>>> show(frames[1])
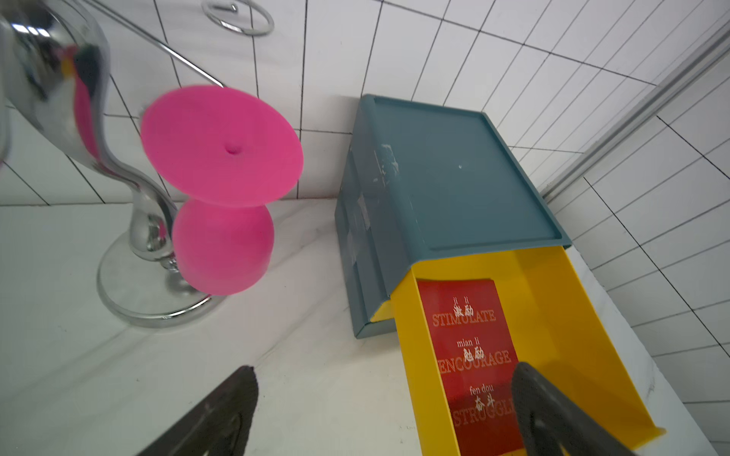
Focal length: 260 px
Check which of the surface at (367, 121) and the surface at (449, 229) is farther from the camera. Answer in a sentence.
That would be the surface at (367, 121).
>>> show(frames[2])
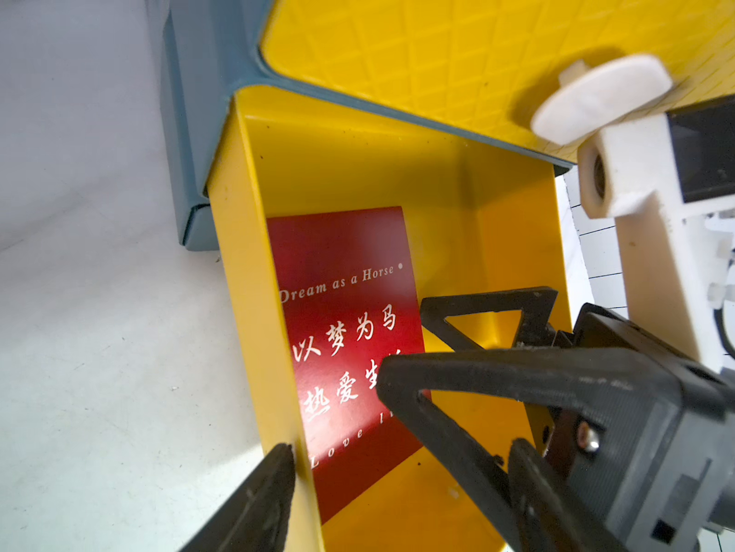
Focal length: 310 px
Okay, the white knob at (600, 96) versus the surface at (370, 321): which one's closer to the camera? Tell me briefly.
The white knob at (600, 96), I think.
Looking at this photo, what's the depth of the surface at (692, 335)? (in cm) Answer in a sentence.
That's 9.5 centimeters.
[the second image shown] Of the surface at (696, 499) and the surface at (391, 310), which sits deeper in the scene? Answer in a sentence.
The farther one is the surface at (391, 310).
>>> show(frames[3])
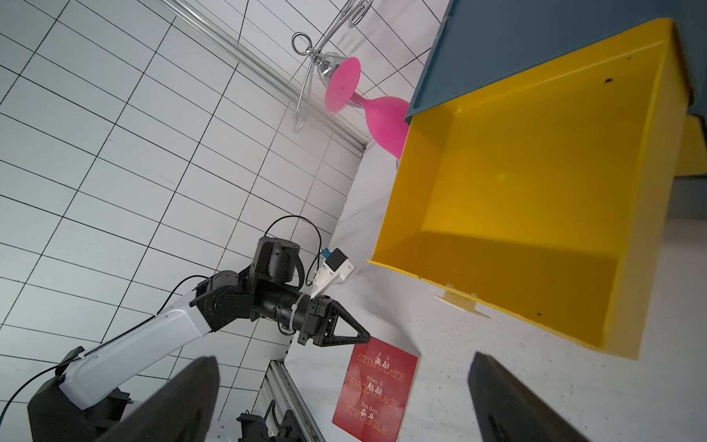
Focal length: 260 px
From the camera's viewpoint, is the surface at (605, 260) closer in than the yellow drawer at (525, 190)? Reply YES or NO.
YES.
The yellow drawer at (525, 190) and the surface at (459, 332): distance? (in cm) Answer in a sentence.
I get 23.6 centimeters.
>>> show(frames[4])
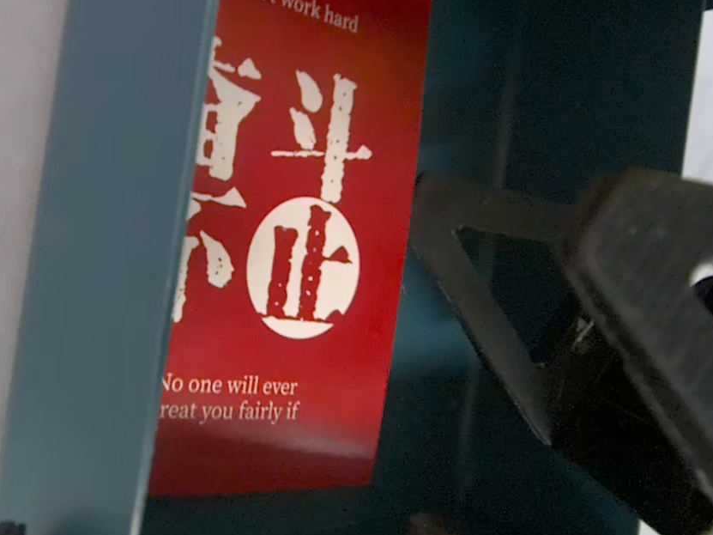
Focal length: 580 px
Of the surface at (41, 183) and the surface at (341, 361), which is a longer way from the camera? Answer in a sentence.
The surface at (341, 361) is further.
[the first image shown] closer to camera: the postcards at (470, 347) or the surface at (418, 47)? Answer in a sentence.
The postcards at (470, 347) are in front.
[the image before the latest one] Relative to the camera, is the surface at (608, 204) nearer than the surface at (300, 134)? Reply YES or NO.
YES.
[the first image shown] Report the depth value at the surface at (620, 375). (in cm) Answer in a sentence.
The camera is 22.4 centimeters from the surface at (620, 375).
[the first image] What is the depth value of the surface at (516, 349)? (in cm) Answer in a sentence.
It's roughly 25.6 centimeters from the lens.
